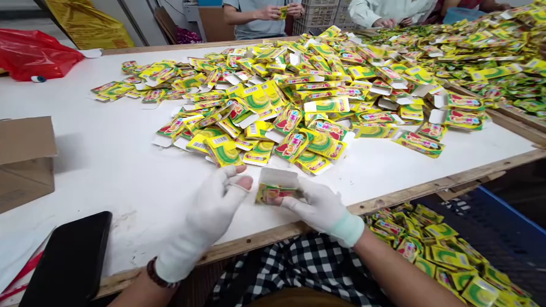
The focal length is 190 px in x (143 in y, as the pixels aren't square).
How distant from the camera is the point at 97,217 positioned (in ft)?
1.220

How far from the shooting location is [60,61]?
0.707 metres

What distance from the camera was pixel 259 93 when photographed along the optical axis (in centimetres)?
44.6

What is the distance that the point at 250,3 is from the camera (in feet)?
3.141

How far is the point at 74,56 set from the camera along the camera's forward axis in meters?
0.767

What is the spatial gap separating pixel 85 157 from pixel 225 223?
45.2 centimetres

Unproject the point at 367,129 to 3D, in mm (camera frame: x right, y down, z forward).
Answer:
(242, -82, 489)

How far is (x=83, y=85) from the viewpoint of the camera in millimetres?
664

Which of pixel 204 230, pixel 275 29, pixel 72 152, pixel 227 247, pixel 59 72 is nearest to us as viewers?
pixel 204 230

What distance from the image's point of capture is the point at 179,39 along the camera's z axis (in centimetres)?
197.7

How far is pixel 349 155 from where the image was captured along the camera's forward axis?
450 millimetres

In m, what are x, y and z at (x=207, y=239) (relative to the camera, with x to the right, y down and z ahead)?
(-0.075, 0.127, 0.247)

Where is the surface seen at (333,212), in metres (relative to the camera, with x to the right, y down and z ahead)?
(0.084, 0.106, 0.292)

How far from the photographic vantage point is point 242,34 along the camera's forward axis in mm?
1188

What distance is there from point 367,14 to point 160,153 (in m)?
1.361

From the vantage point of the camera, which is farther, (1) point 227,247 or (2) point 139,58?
(2) point 139,58

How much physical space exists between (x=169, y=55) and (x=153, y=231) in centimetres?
93.6

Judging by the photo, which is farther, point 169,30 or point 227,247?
point 169,30

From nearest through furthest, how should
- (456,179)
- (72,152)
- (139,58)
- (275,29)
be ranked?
(456,179), (72,152), (139,58), (275,29)

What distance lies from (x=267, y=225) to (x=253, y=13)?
1.302 metres

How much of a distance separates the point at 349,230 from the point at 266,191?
130 millimetres

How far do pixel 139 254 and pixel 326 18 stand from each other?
318.8 centimetres

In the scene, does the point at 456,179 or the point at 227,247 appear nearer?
the point at 227,247
